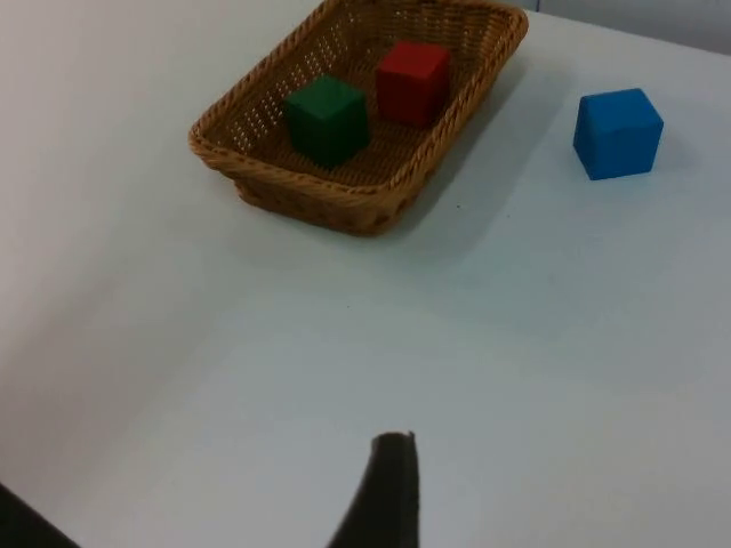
open gripper how much for the blue cube? Reply in plain English.
=> Around 7.2 cm across.
Estimate the camera's range to the blue cube. Reply in plain English.
=> Close to 53.6 cm.
